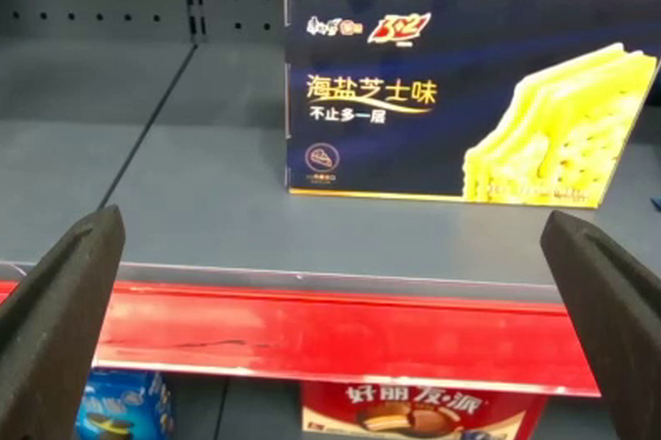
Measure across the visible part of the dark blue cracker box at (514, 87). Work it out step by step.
Actual span ≈ 15.8 cm
Endpoints: (288, 79), (647, 93)
Span in the image = √((647 - 288)² + (93 - 79)²) = 359 px
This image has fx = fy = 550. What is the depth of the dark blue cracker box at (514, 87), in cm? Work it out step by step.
Distance from the camera = focal length × actual span / span in the image = 550 × 15.8 / 359 = 24.2 cm
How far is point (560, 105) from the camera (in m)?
0.246
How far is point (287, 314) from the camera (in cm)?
24.0
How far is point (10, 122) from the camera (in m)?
0.355
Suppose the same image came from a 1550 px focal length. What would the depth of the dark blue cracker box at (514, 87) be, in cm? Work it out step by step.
Distance from the camera = focal length × actual span / span in the image = 1550 × 15.8 / 359 = 68.2 cm
